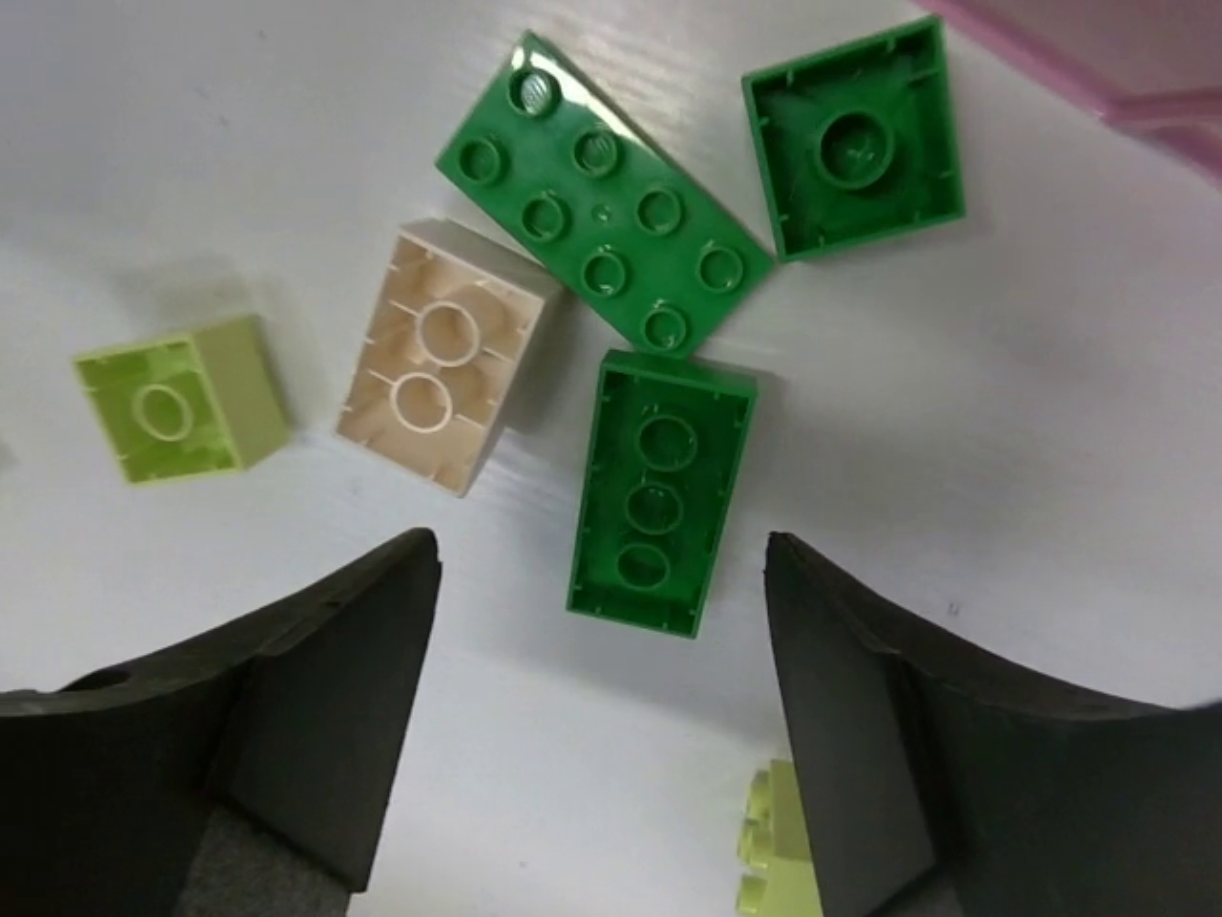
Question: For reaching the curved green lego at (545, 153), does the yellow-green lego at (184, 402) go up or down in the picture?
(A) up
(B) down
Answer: (A) up

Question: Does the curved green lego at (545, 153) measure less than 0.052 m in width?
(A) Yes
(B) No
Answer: (A) Yes

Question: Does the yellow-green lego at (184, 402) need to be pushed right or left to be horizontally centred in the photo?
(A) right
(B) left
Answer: (A) right

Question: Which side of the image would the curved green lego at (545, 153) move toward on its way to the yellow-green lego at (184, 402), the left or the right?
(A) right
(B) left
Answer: (B) left

